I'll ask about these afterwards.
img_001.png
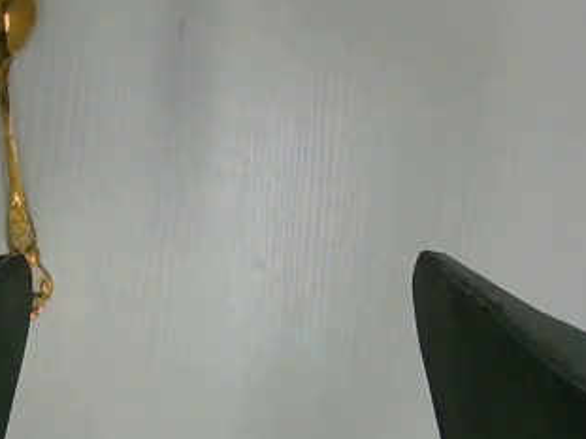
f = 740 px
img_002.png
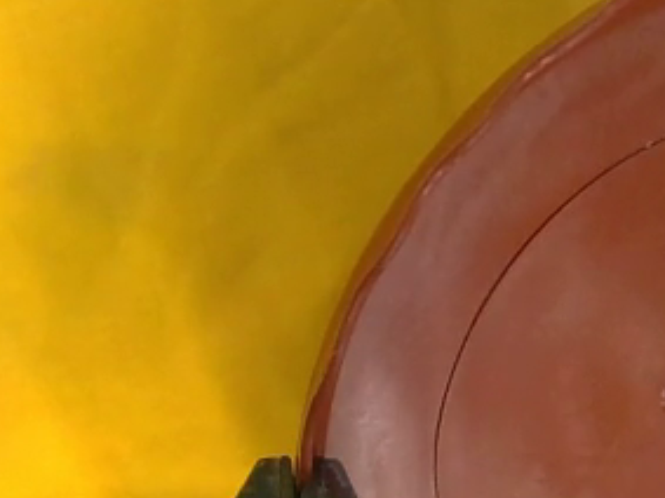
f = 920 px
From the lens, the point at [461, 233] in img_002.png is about 0.150 m away.
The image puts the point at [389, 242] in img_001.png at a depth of 0.377 m.
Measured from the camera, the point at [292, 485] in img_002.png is 0.128 m away.
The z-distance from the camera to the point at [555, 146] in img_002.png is 0.152 m.
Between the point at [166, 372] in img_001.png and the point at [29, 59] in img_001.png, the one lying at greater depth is the point at [166, 372] in img_001.png.
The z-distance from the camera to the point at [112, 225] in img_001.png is 0.324 m.
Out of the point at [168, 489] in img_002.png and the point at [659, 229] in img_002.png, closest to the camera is the point at [659, 229] in img_002.png.
